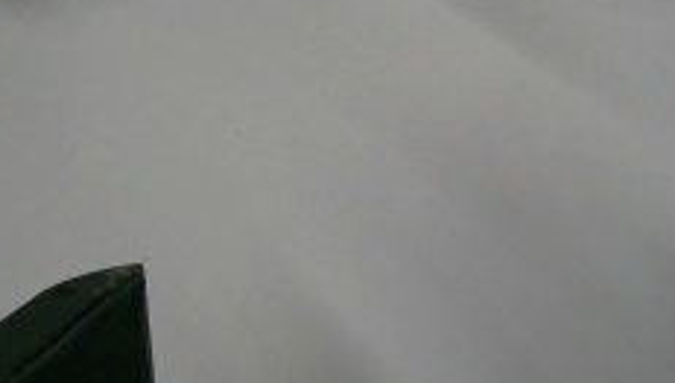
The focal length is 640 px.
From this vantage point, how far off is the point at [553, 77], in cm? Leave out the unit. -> 18.7
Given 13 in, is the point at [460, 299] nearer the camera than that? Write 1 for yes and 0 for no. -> 1
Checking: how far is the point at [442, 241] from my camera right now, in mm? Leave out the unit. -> 161
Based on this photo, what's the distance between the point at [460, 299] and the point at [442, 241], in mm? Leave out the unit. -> 18
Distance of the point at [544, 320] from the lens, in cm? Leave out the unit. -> 14.1
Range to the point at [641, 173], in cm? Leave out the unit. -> 15.9
